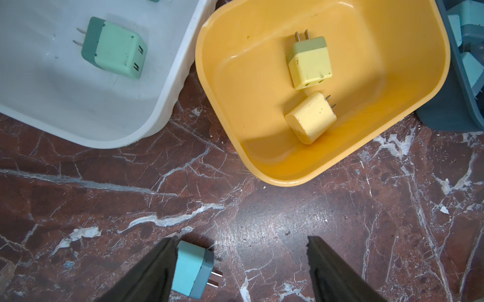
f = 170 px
### How much should the claw move across and up or down to aim at the teal-green plug at (115, 48)?
Left by 0.125 m and up by 0.096 m

### On which side, left or right, of the fingers is the teal blue plastic plug at (194, 269)?
Left

### What's the fingertip-to-target distance if the target is the white bin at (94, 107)?
Approximately 0.212 m

### The teal blue plastic plug at (194, 269): still ahead of the fingertips after they advance 0.02 m in the direction they face? (yes/no)
Yes

